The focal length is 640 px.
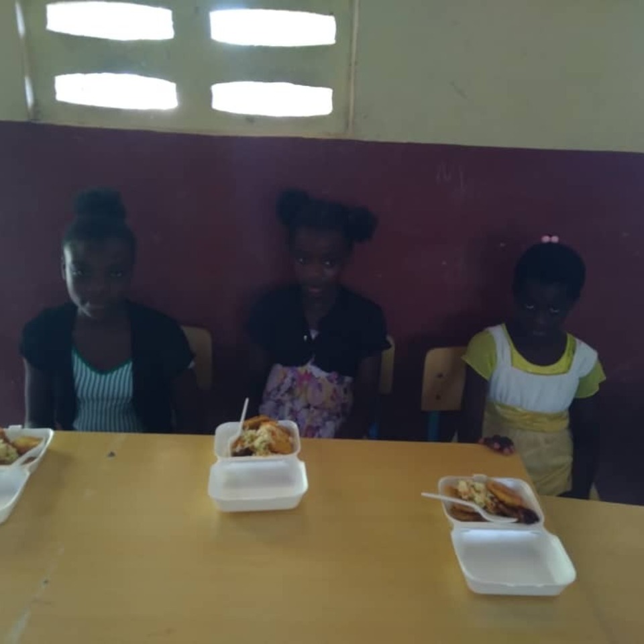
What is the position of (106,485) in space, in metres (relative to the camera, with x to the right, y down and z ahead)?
(-0.36, 0.27, 1.07)

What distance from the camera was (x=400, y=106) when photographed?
5.05 ft

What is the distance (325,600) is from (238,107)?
114cm

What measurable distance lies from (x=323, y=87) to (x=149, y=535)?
42.5 inches

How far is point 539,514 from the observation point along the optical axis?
101 cm

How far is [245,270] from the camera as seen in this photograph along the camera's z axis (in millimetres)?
1699

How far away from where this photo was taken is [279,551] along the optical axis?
94 centimetres

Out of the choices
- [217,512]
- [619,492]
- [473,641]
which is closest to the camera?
[473,641]

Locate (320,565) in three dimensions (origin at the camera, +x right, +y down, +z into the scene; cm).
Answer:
(0, 35, 92)

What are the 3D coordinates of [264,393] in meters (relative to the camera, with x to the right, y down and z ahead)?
(-0.15, 0.19, 1.67)

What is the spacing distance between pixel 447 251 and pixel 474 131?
1.00ft

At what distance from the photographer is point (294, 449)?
3.69ft

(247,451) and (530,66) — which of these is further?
(530,66)

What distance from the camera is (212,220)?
5.40 feet

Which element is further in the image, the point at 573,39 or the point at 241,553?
the point at 573,39

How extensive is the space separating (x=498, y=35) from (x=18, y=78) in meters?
1.12

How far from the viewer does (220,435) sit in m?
1.18

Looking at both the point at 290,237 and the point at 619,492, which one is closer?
the point at 290,237

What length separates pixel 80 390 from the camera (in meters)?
1.53

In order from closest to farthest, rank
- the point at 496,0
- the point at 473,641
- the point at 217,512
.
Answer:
1. the point at 473,641
2. the point at 217,512
3. the point at 496,0

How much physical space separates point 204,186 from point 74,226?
0.34 meters

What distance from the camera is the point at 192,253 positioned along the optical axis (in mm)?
1680

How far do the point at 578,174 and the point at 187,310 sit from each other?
1.07 metres
